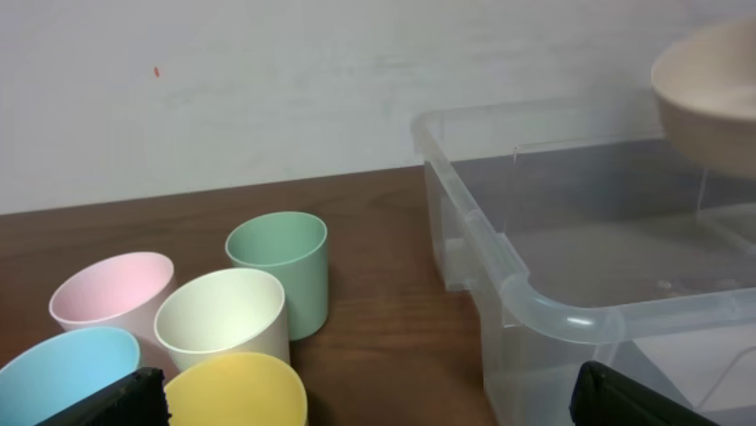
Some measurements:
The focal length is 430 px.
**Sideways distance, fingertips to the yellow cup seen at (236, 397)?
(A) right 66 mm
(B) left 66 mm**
B

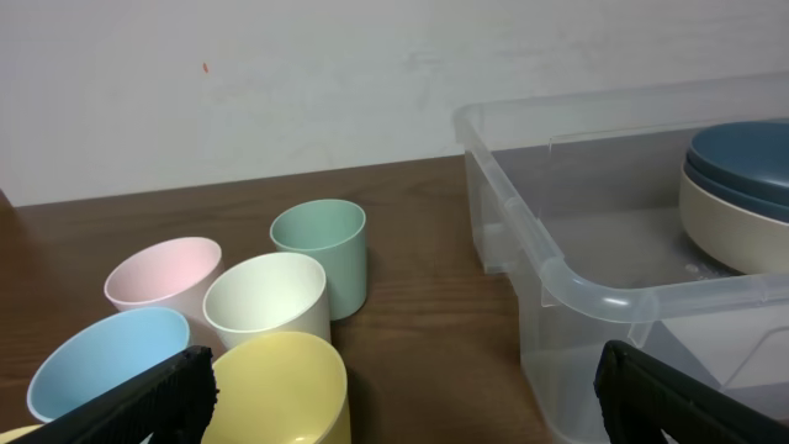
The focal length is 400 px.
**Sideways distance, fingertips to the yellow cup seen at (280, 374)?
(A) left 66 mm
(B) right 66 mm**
A

